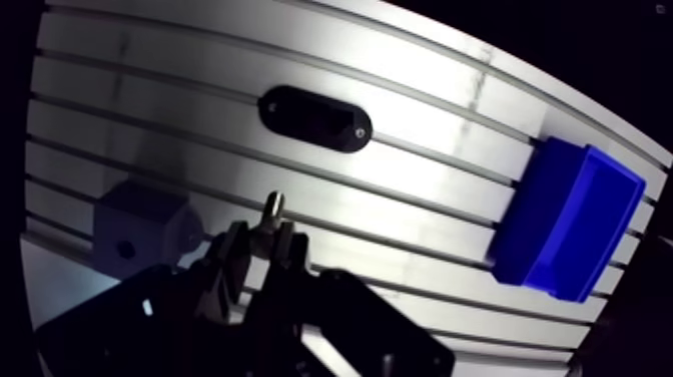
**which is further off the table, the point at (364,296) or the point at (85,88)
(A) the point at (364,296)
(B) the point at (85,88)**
(A) the point at (364,296)

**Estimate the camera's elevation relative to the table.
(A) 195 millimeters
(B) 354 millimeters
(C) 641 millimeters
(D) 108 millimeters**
(B) 354 millimeters

